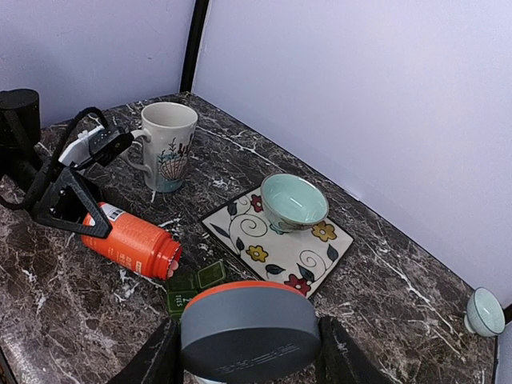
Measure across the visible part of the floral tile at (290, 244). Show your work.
Actual span ≈ 20.5 cm
Endpoints: (234, 199), (327, 274)
Span in pixels = √((327 - 234)² + (274 - 199)²) = 119 px
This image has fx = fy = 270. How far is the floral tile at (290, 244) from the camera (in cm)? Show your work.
Distance = focal length × actual span / span in pixels = 270 × 20.5 / 119 = 46.5 cm
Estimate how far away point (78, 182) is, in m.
0.238
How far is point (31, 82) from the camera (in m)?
0.472
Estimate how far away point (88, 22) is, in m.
0.501
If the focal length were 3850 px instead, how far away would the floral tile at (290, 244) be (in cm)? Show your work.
Distance = focal length × actual span / span in pixels = 3850 × 20.5 / 119 = 663.2 cm
